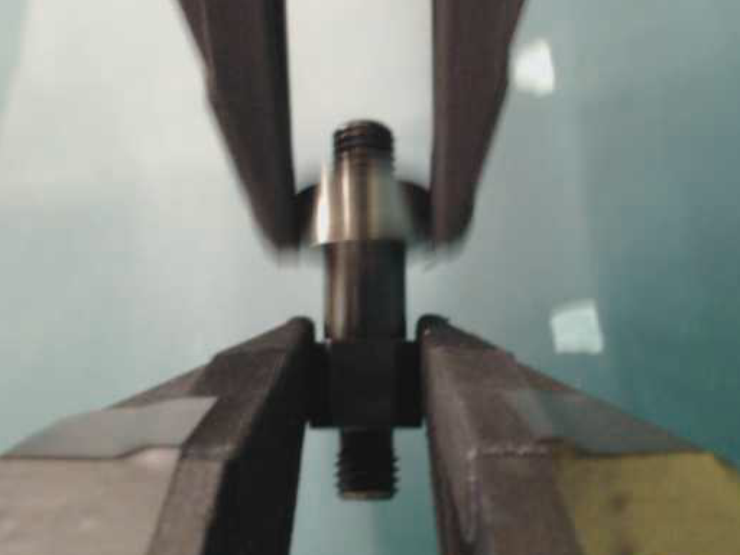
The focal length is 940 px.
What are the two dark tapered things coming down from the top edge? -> They look like a pair of gripper fingers.
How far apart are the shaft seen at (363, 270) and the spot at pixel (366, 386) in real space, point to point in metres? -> 0.019 m
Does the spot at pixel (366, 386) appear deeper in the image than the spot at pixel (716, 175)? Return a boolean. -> False
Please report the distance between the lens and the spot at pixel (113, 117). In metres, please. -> 0.274 m
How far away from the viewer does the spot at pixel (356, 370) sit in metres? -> 0.148 m
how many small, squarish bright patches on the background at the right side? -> There are two small bright patches on the right.
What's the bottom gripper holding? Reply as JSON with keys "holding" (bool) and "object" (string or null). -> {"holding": true, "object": "dark metal shaft with threaded ends and a square block"}
